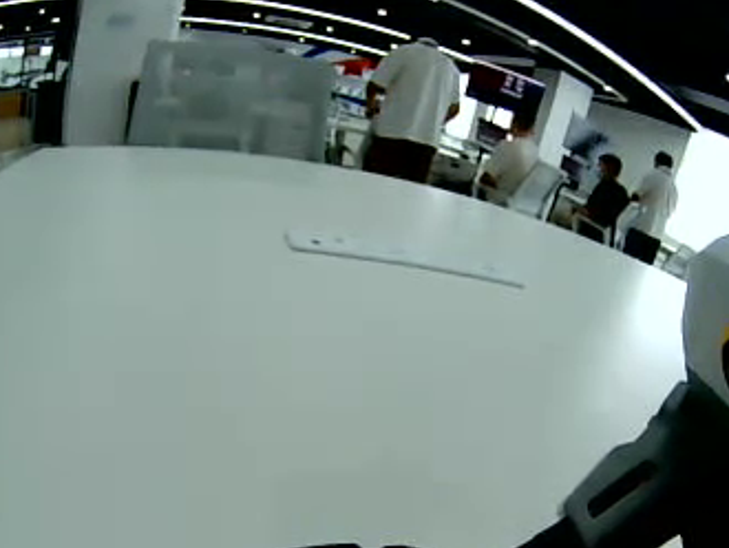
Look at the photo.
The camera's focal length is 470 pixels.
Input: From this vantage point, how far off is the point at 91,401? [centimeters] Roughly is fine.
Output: around 22 cm
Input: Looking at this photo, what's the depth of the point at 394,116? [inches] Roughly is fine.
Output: around 104 in
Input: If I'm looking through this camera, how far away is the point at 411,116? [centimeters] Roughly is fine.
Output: around 261 cm
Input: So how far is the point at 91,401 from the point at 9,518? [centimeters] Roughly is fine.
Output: around 9 cm
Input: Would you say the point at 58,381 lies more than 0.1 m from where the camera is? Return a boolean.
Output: true
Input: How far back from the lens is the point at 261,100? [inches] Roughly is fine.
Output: around 47 in
